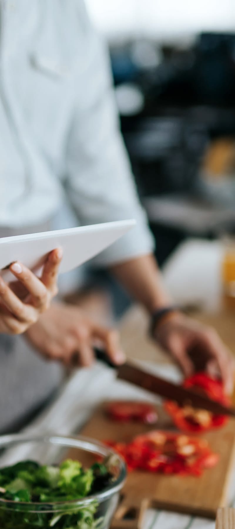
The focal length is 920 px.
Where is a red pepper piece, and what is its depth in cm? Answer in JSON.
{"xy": [199, 416], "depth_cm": 119.7}
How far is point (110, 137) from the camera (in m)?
1.348
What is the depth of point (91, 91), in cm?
128.8
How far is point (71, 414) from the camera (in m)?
1.250
